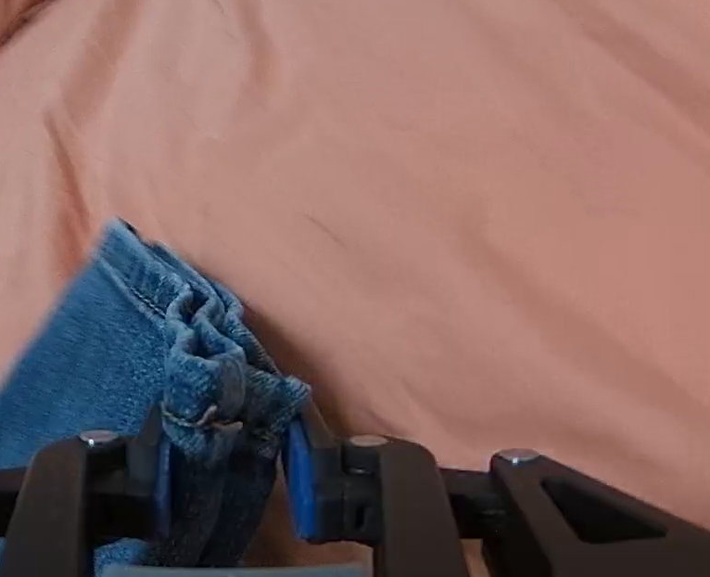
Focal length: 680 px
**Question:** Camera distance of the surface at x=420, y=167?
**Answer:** It's about 23.6 cm away.

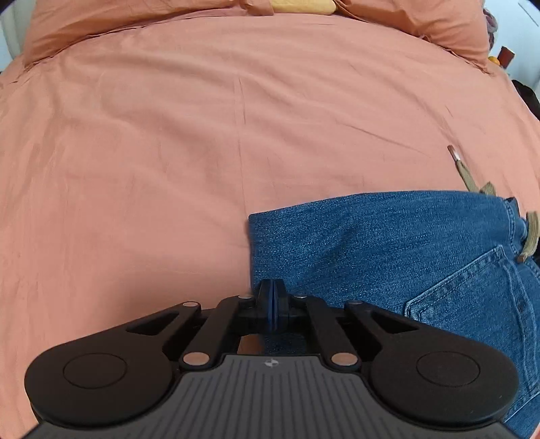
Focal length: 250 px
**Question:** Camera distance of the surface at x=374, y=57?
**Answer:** It's about 33.0 cm away.

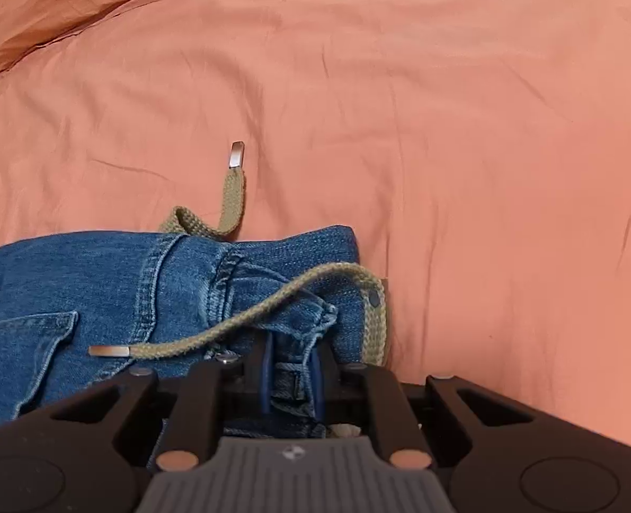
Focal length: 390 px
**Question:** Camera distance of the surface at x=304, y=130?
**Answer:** It's about 23.9 cm away.

